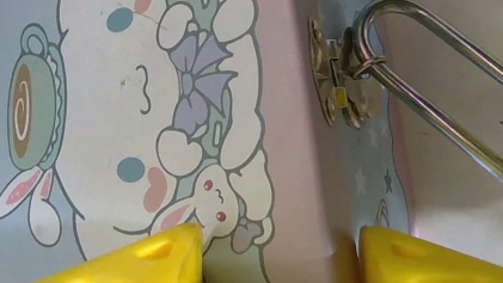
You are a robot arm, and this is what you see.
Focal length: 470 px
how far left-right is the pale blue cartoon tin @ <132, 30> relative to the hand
About 3.3 cm left, I think.

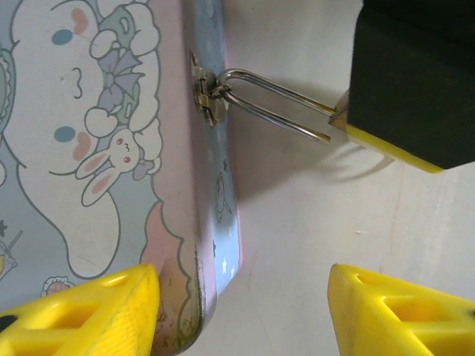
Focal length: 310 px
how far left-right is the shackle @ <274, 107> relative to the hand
About 1.7 cm right, I think.

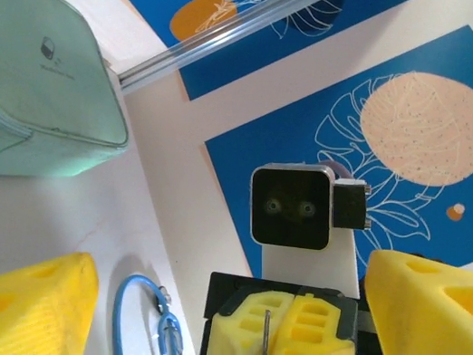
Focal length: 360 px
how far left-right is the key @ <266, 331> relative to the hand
About 1.2 cm right, I think.

